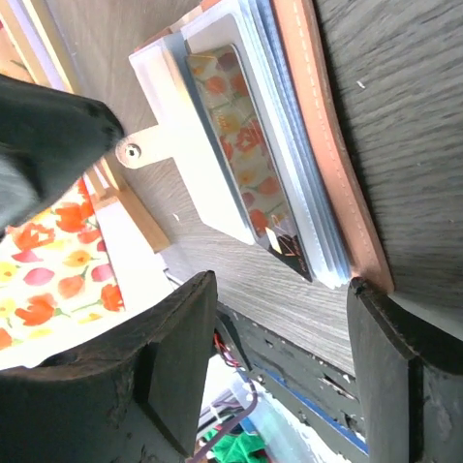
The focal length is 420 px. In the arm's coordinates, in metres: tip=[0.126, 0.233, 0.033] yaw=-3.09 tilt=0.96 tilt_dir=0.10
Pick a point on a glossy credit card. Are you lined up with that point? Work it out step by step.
Glossy credit card: pixel (216, 68)
Going straight down, the gripper lands at: (307, 270)
Gap right in the picture ≈ -0.046 m
Gap up in the picture ≈ 0.059 m
Picture right, in the arm's axes = (cos(yaw), sin(yaw)) = (cos(-3.09), sin(-3.09)) = (-0.999, -0.052)
Picture up, in the arm's axes = (-sin(yaw), cos(yaw)) = (0.052, -0.999)
Move = gap right * picture right + gap up * picture up = -0.046 * (-0.999, -0.052) + 0.059 * (0.052, -0.999) = (0.049, -0.057) m
New position = tip + move = (0.126, 0.233) + (0.049, -0.057) = (0.175, 0.176) m
Distance to move = sqrt(0.049^2 + (-0.057)^2) = 0.075 m
Lined up (within 0.02 m)? 0.075 >= 0.02, so no
